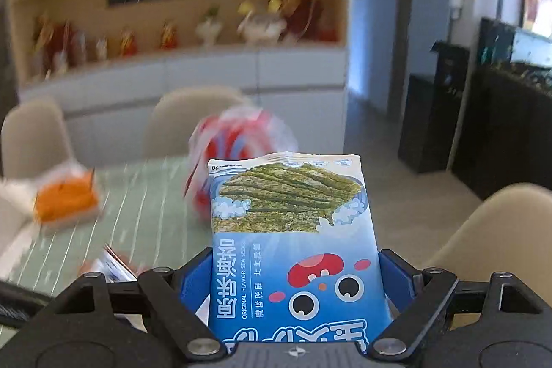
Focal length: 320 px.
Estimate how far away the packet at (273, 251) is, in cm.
13.7
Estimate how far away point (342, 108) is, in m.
1.56
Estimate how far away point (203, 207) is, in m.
0.56
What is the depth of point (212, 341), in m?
0.06
